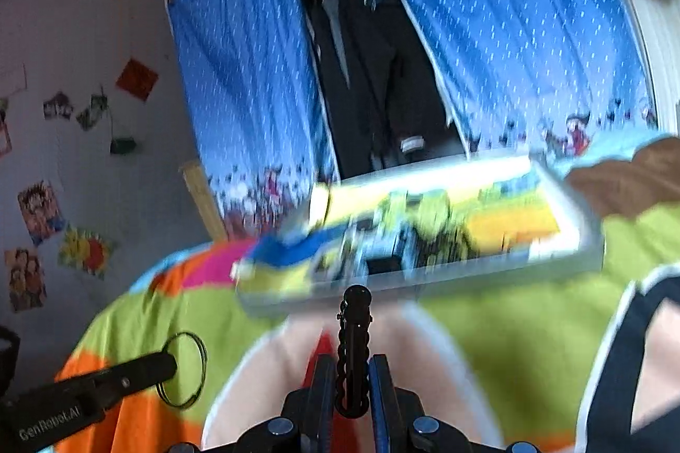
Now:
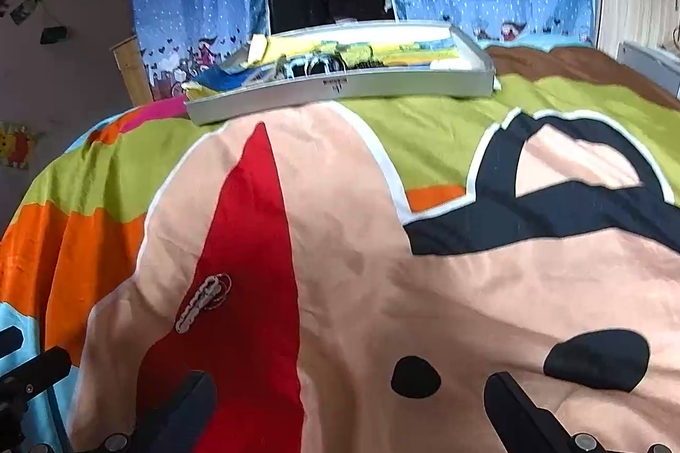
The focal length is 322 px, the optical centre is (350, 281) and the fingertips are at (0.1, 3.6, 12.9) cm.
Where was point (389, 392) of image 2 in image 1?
out of view
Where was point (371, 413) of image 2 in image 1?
out of view
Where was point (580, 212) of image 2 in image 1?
out of view
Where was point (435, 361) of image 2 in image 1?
out of view
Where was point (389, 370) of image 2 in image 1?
out of view
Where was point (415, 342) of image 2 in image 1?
out of view
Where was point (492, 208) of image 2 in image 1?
out of view
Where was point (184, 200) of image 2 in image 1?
[244, 421]
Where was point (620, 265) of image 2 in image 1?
out of view
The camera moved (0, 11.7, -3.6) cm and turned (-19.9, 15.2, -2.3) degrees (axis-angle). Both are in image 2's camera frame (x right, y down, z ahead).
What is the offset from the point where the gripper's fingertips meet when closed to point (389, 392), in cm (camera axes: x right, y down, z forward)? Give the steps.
Same point in image 1: out of view, so can't triangulate
Estimated depth ~ 17.1 cm
Right of the camera ~ 2.2 cm
Down from the camera ~ 6.2 cm
Offset = (right, down, depth) - fingertips = (2.2, 6.2, 17.1) - (0.1, 3.6, 12.9) = (2.1, 2.6, 4.2) cm
Would closing now pinch that exact spot? no
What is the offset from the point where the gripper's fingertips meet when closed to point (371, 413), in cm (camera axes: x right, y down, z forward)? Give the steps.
Same point in image 1: out of view, so can't triangulate
Estimated depth ~ 16.7 cm
Right of the camera ~ 1.1 cm
Down from the camera ~ 7.3 cm
Offset = (right, down, depth) - fingertips = (1.1, 7.3, 16.7) - (0.1, 3.6, 12.9) = (1.0, 3.7, 3.8) cm
Would closing now pinch that exact spot? no
